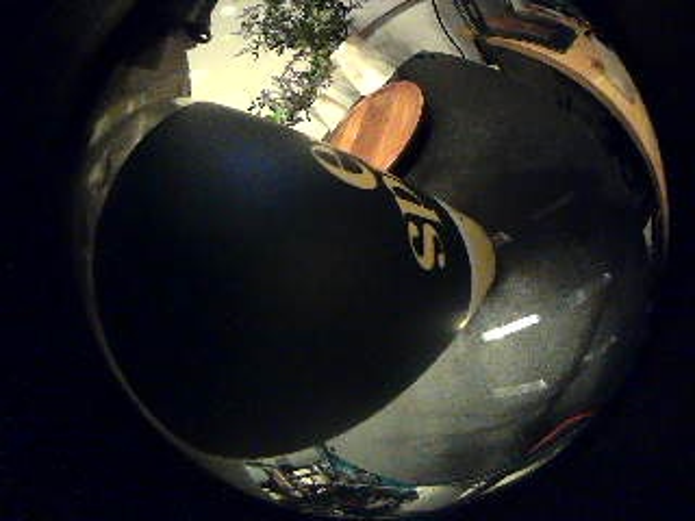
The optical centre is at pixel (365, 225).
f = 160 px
Is the surface at column 483, row 111 nearer to the camera than the surface at column 374, row 142, or the other way round?
A: the surface at column 483, row 111
B: the surface at column 374, row 142
Answer:
A
Give me the range from the camera to the surface at column 365, row 124.
A: 6.4 cm
B: 27.3 cm
C: 13.2 cm
Answer:
B
Give the depth of the surface at column 318, row 103 relative to the camera.
A: 115.4 cm
B: 31.4 cm
C: 60.2 cm
Answer:
B
Which sits closer to the camera, the surface at column 392, row 70 or the surface at column 500, row 161, in this frame?
A: the surface at column 392, row 70
B: the surface at column 500, row 161
Answer:
B
From where this photo was taken, how far away is the surface at column 513, row 185?
A: 12.0 cm
B: 84.8 cm
C: 44.2 cm
D: 23.0 cm
Answer:
A
